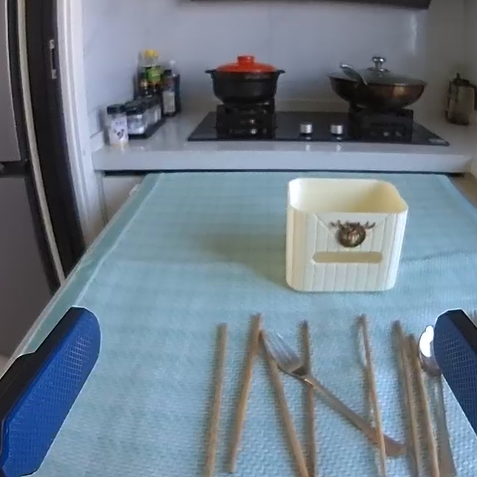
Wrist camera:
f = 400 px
Quick check: width of the cream utensil holder at (344, 227)?
15.7 centimetres
How far does the stove at (254, 121) lie from the point of view of this shot?
121.2 centimetres
Which lies at a shorter distance from the camera: the metal spoon at (287, 358) or the cream utensil holder at (344, 227)?
the metal spoon
